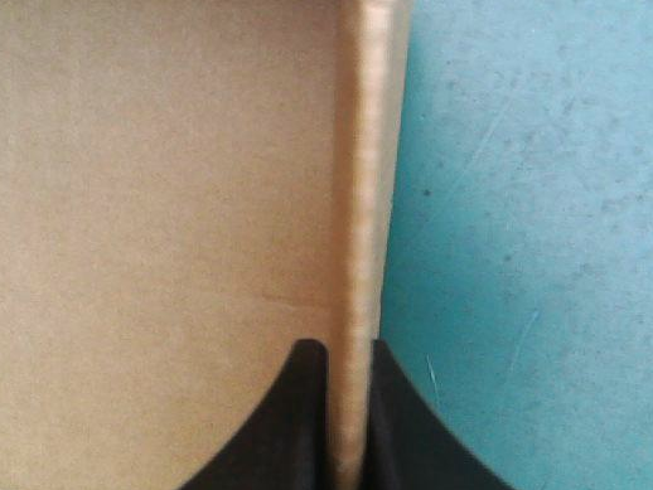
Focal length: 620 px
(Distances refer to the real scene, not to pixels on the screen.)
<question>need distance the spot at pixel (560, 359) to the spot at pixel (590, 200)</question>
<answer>Looks like 4.7 cm.</answer>
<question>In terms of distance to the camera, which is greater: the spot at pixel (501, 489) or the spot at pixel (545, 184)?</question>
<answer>My answer is the spot at pixel (545, 184).</answer>
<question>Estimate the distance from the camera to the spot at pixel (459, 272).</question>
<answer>That's 18.8 cm.</answer>
